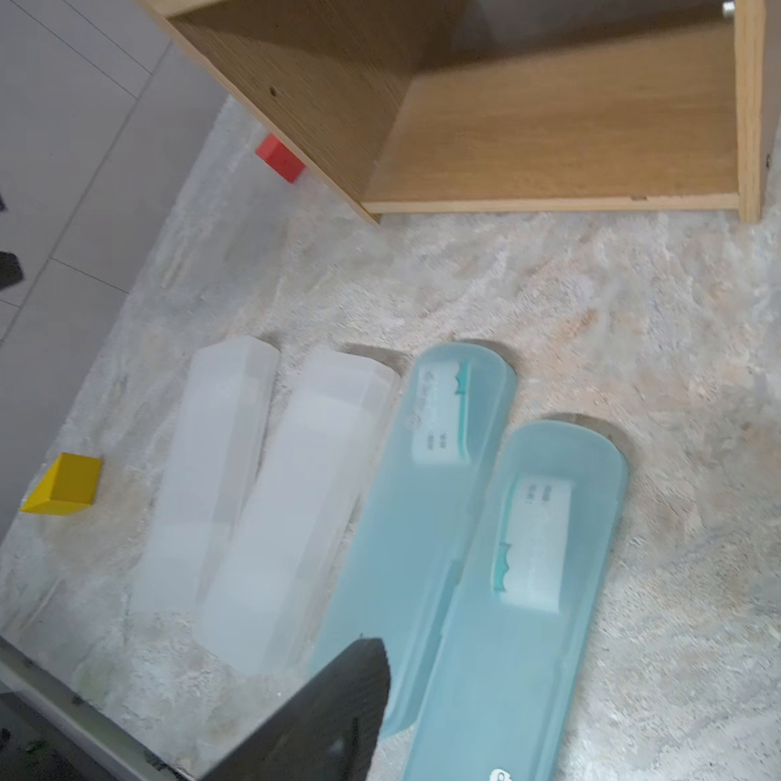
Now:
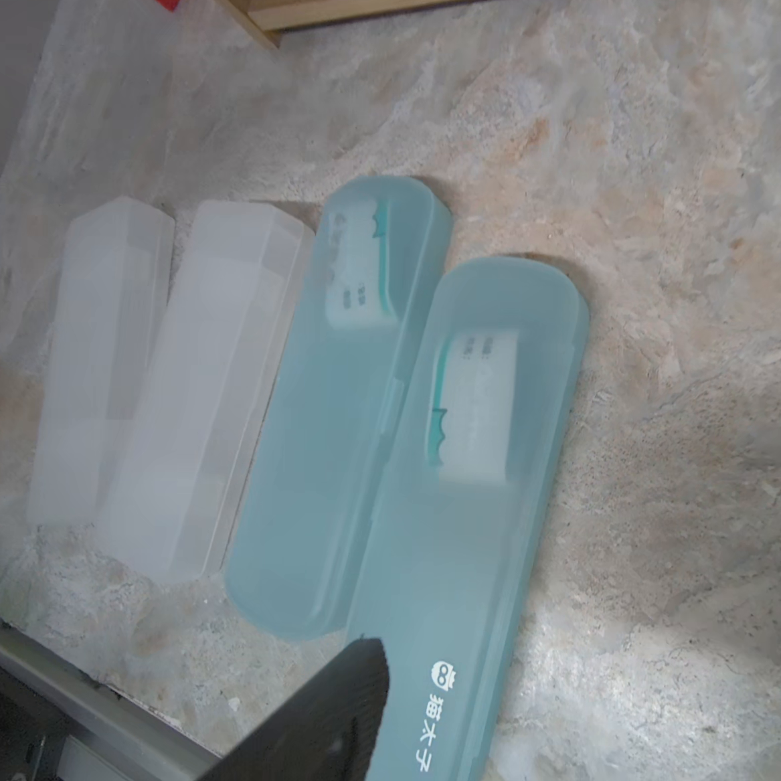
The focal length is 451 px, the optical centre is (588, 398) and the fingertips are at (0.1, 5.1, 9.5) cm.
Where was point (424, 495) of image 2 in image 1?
[489, 617]
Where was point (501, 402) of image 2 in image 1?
[556, 542]
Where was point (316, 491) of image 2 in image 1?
[394, 604]
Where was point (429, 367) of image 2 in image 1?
[498, 506]
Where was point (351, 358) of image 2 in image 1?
[430, 491]
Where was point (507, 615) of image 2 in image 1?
[557, 728]
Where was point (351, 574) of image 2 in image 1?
[420, 680]
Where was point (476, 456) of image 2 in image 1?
[535, 586]
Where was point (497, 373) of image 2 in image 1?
[554, 517]
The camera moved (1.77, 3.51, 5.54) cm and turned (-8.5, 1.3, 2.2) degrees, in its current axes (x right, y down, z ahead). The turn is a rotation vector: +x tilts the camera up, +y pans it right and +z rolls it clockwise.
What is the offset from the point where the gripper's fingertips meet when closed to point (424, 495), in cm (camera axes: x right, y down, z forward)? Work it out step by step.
In image 1: (489, 617)
Lens distortion: small
Corrected for the turn = (489, 617) rotated by (8.5, -1.3, -2.2) degrees = (491, 544)
Disparity in x = 491 - 424 = 67 px
Pixels from centre = 491 - 588 = -97 px
Depth = (focal length * move right - pixels from centre * move ahead) / disparity = (451 * 1.77 - (-97) * 5.54) / 67 = (798.27 - (-537.38)) / 67 = 1335.65 / 67 = 19.9 cm
Right of the camera: about -7.2 cm
Down from the camera: about 4.0 cm
Offset = (right, down, depth) - fingertips = (-7.2, 4.0, 19.9) - (0.1, 5.1, 9.5) = (-7.3, -1.1, 10.4) cm
Between the fingers? no
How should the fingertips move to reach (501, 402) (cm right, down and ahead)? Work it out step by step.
In image 1: (556, 542)
Lens distortion: small, but non-square pixels can throw off triangulation
Depth by eye: about 19.8 cm
Right of the camera = (x - centre x) * depth / focal length = (501 - 588) * 19.8 / 451 = -3.8 cm
Down from the camera = (y - centre y) * depth / focal length = (402 - 398) * 19.8 / 451 = 0.2 cm
Offset = (right, down, depth) - fingertips = (-3.8, 0.2, 19.8) - (0.1, 5.1, 9.5) = (-3.9, -4.9, 10.3) cm
Between the fingers? no
